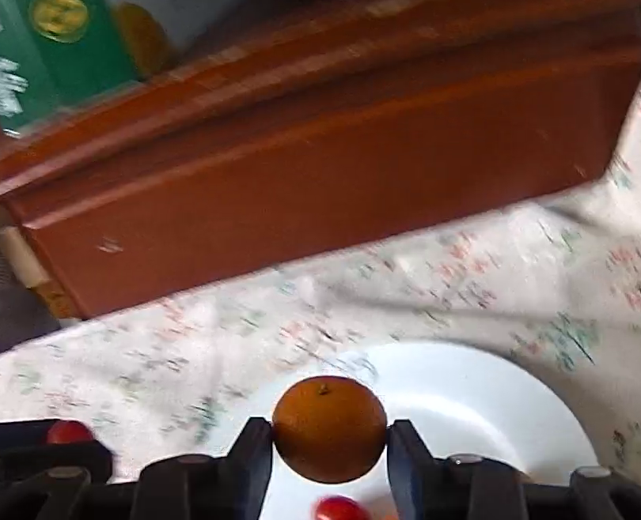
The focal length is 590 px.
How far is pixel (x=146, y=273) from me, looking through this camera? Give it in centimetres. 41.0
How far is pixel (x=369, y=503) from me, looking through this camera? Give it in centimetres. 25.1
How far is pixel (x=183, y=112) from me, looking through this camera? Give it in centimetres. 31.4
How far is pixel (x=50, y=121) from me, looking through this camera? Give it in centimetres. 32.7
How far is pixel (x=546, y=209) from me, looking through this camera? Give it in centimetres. 34.8
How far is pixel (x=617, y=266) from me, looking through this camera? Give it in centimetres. 30.8
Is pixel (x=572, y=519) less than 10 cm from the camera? yes
